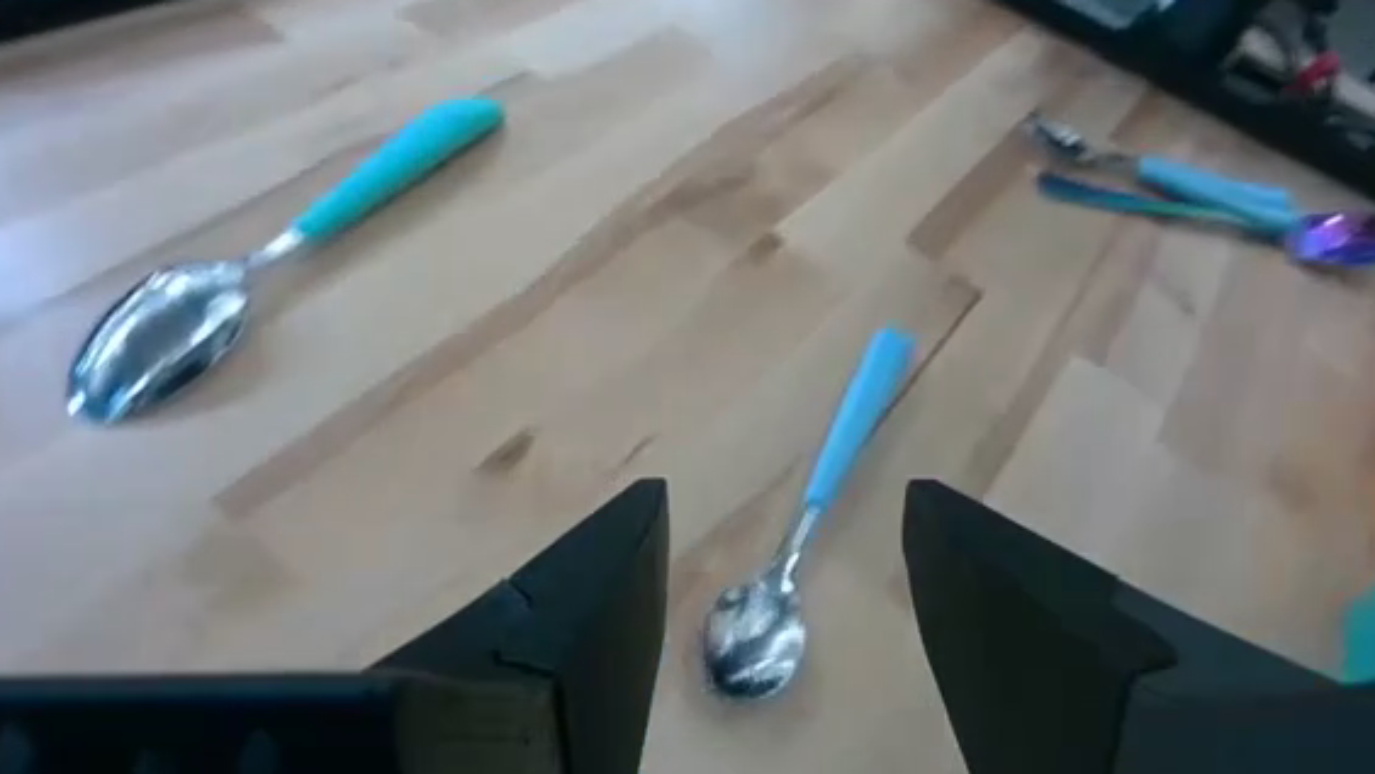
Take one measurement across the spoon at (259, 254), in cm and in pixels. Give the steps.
Real span ≈ 16.9 cm
Endpoints: (69, 413), (440, 104)
Span in the image = √((440 - 69)² + (413 - 104)²) = 483 px
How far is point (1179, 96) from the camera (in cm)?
49.7
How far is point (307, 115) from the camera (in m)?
0.322
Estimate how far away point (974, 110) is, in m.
0.437
